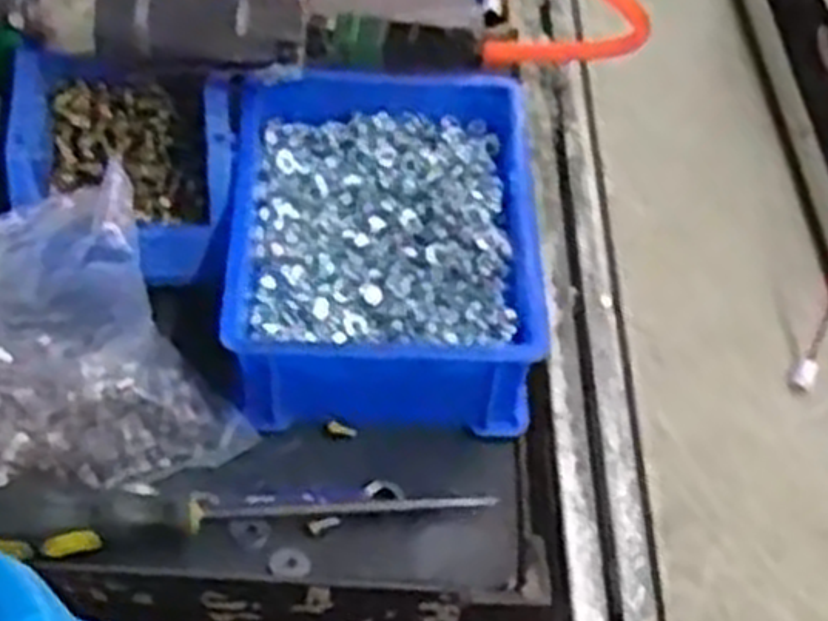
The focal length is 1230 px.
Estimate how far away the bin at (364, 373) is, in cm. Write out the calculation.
Edges: (373, 74), (373, 426)
Real size ≈ 18.0 cm
Size in the image = 426 − 74 = 352 px
Depth = focal length × real size / size in the image = 1230 × 18.0 / 352 = 62.9 cm
